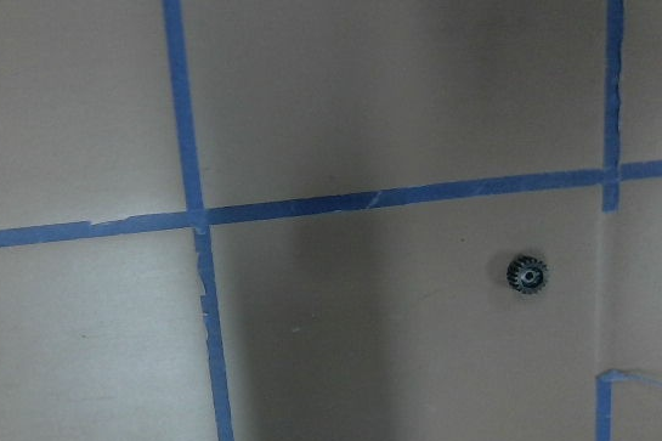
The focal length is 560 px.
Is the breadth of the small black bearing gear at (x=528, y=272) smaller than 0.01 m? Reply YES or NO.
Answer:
NO
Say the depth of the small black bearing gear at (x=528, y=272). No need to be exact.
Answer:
34 cm
